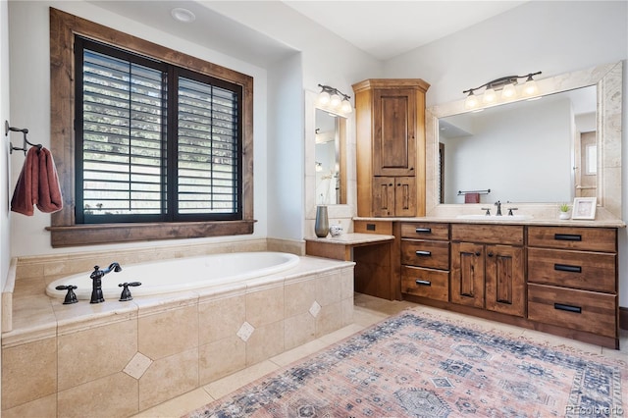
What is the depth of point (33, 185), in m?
1.786
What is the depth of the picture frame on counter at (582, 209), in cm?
259.3
